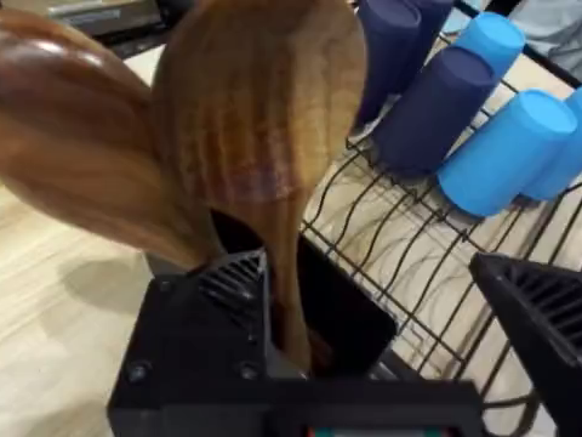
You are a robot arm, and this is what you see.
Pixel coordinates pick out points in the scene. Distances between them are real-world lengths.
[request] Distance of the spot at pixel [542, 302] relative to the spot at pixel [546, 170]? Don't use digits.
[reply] thirty-four centimetres
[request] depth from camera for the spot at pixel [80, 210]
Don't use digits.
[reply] sixteen centimetres
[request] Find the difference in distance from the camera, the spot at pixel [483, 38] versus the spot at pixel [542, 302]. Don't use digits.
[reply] twenty-six centimetres
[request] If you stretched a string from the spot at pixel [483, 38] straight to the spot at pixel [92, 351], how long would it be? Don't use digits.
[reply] forty-two centimetres
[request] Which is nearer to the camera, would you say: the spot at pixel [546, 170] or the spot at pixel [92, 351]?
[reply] the spot at pixel [92, 351]
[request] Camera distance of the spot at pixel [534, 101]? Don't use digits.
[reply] thirty-seven centimetres
